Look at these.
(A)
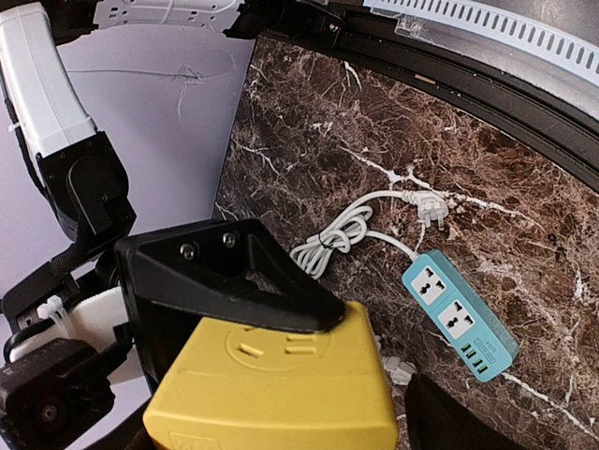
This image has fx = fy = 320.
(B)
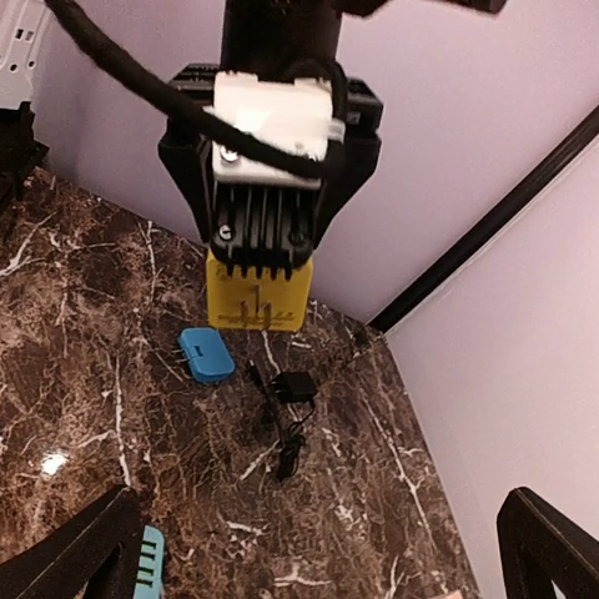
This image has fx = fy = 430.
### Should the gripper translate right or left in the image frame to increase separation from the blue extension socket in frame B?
right

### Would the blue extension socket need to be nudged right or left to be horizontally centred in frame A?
left

